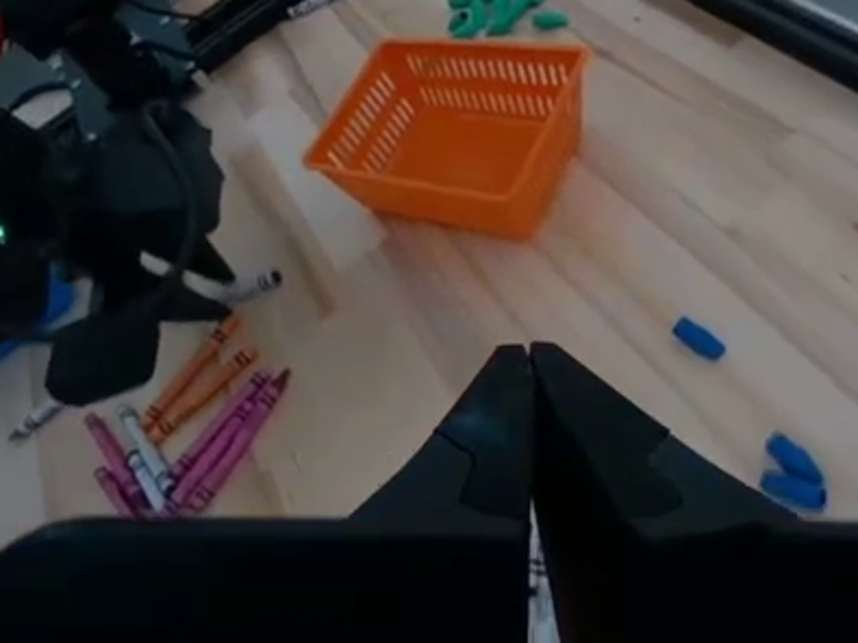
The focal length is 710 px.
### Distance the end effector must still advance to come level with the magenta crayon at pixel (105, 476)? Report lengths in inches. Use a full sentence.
Along the tool axis, the magenta crayon at pixel (105, 476) sits beyond the tool tip by 10.0 inches.

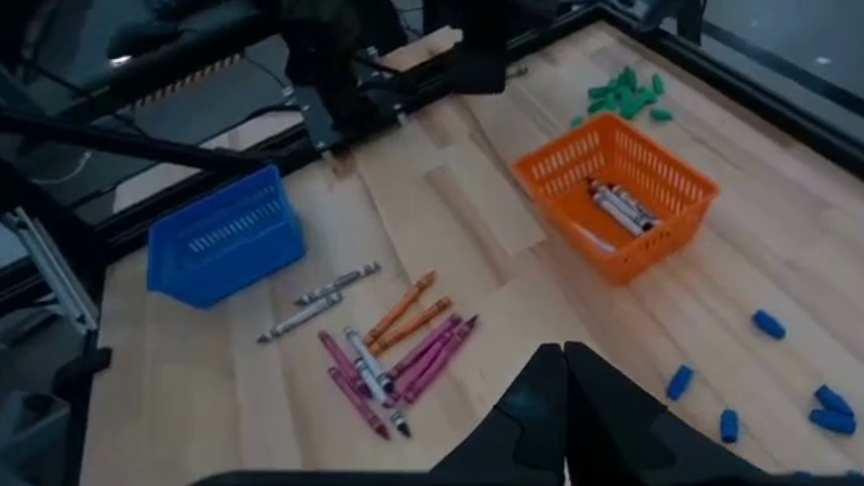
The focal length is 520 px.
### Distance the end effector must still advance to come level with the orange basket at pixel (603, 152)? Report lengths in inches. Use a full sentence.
Along the tool axis, the orange basket at pixel (603, 152) sits beyond the tool tip by 16.9 inches.

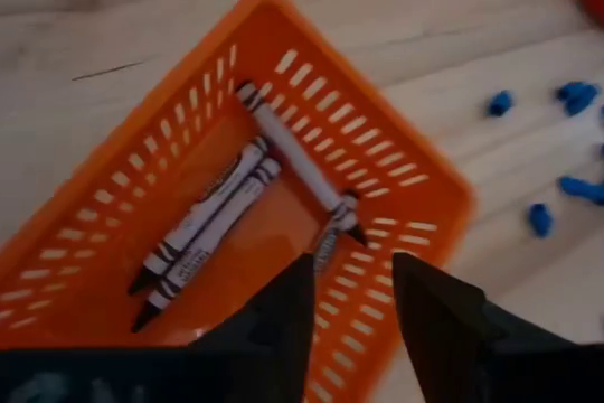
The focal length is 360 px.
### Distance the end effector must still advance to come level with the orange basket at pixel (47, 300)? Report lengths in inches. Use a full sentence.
Along the tool axis, the orange basket at pixel (47, 300) sits beyond the tool tip by 0.4 inches.

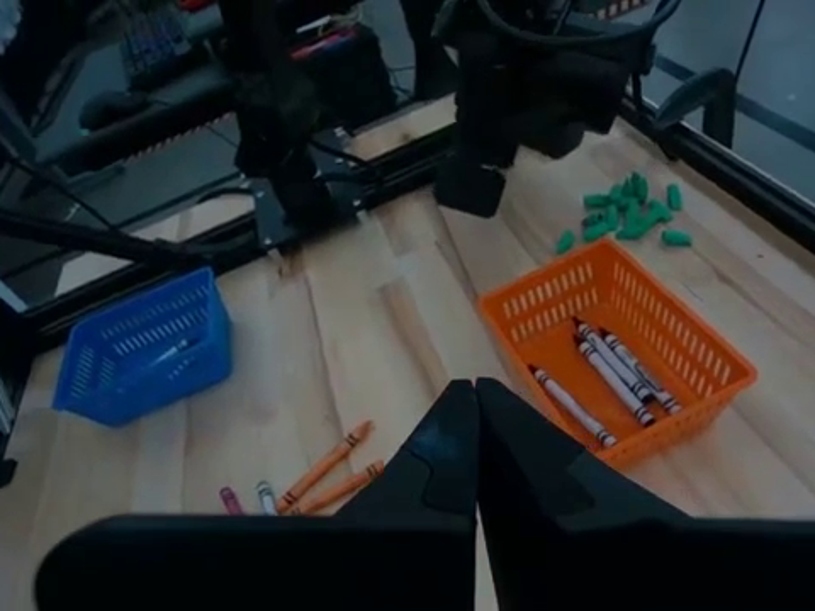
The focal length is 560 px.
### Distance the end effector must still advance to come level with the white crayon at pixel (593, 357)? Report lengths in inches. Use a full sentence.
Along the tool axis, the white crayon at pixel (593, 357) sits beyond the tool tip by 10.6 inches.

